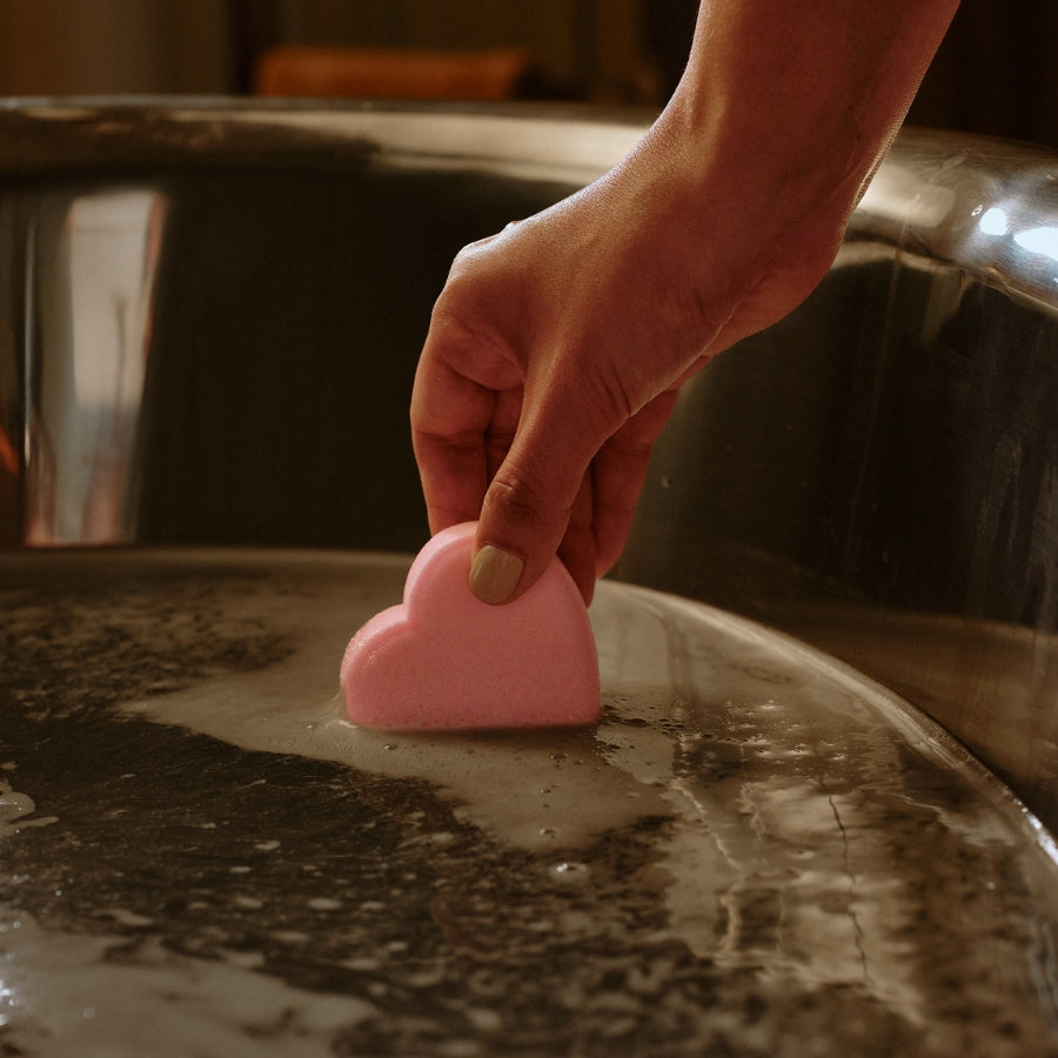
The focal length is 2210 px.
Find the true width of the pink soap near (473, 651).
About 2.8 inches

